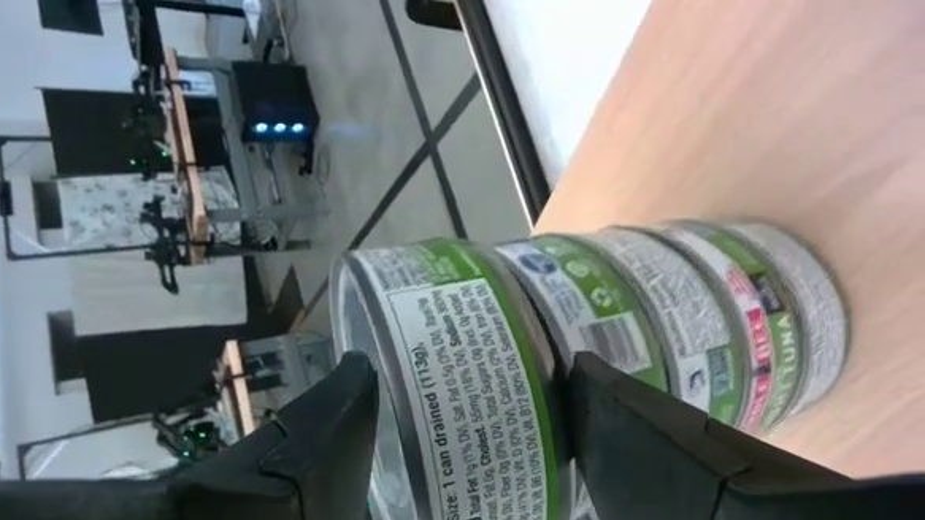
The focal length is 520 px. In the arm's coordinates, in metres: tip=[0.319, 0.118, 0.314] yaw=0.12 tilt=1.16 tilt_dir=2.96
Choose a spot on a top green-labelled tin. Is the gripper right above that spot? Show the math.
Top green-labelled tin: at (449, 397)
Where the gripper would land: (700, 351)
Error right in the picture ~ 0.008 m (measured parallel to the ground, though from here the point appears left of the landing spot)
Error up in the picture ~ -0.001 m
Picture right, in the arm's axes = (cos(yaw), sin(yaw)) = (cos(0.12), sin(0.12)) = (0.993, 0.120)
Picture up, in the arm's axes = (-sin(yaw), cos(yaw)) = (-0.120, 0.993)
Move = error right * picture right + error up * picture up = 0.008 * (0.993, 0.120) + (-0.001) * (-0.120, 0.993) = (0.008, 0.000) m
Target = tip + move = (0.319, 0.118) + (0.008, 0.000) = (0.327, 0.118) m
Length of the move = sqrt(0.008**2 + 0.000**2) = 0.008 m
Lined up (within 0.02 m)? 0.008 < 0.02, so yes
